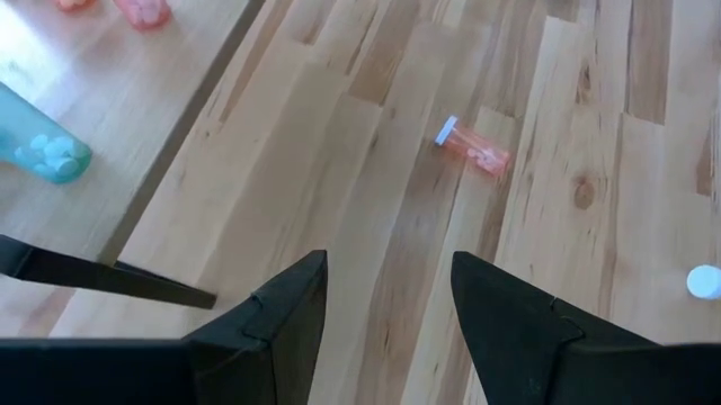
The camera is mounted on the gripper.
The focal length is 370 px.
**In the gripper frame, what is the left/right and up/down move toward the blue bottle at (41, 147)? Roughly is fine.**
14 cm to the left and 3 cm up.

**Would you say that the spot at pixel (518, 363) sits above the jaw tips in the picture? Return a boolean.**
False.

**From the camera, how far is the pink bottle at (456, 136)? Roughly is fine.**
Roughly 33 cm from the viewpoint.

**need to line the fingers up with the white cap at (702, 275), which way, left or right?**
Right!

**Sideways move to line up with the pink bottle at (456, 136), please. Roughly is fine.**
For the pink bottle at (456, 136): 7 cm to the right.

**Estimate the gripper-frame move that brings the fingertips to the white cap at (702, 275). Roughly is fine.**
The hand-frame displacement from the fingertips to the white cap at (702, 275) is 26 cm to the right, 9 cm down and 15 cm forward.

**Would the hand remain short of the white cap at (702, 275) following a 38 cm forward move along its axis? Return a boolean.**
False

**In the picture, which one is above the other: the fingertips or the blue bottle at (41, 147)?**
In the picture, the blue bottle at (41, 147) is above the fingertips.

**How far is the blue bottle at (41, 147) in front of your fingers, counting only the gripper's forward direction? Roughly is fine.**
Still 5 cm.

